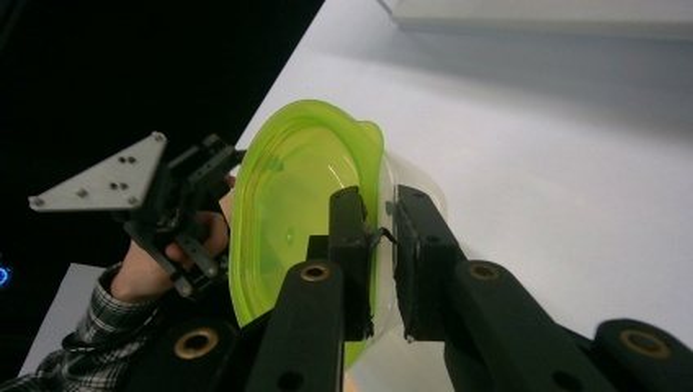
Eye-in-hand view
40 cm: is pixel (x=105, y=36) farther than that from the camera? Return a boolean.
True
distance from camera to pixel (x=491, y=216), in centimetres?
About 20 cm.
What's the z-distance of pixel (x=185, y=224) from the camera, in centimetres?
About 29 cm.
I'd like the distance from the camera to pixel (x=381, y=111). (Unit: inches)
About 12 in.
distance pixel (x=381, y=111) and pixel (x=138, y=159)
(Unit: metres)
About 0.19 m.
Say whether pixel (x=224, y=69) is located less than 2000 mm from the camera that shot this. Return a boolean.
True
